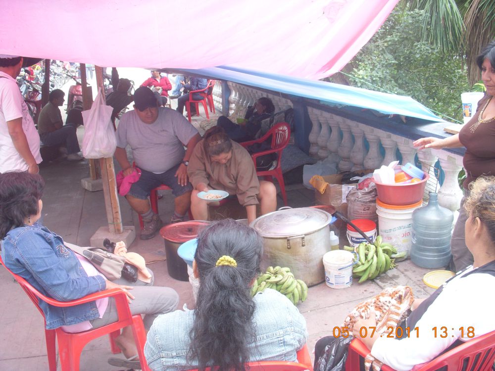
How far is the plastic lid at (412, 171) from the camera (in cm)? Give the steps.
Opposite edges: (403, 165), (423, 178)
Real size ≈ 17.9 cm
Apparent size = √((423 − 403)² + (178 − 165)²) = 24 px
Focal length ≈ 450 px
Distance = focal length × real size ÷ apparent size = 450 × 17.9 ÷ 24 = 335.6 cm
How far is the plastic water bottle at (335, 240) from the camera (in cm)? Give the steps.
Opposite edges: (333, 231), (335, 250)
Real size ≈ 14.8 cm
Apparent size = √((335 − 333)² + (250 − 231)²) = 19 px
Distance = focal length × real size ÷ apparent size = 450 × 14.8 ÷ 19 = 350.5 cm
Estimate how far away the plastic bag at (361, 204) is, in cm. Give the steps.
Opposite edges: (372, 181), (372, 220)
Real size ≈ 32.4 cm
Apparent size = 220 − 181 = 39 px
Distance = focal length × real size ÷ apparent size = 450 × 32.4 ÷ 39 = 373.8 cm
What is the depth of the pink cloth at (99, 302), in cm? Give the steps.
Opposite edges: (84, 257), (70, 333)
Real size ≈ 37.2 cm
Apparent size = √((84 − 70)² + (333 − 257)²) = 77 px
Distance = focal length × real size ÷ apparent size = 450 × 37.2 ÷ 77 = 217.4 cm
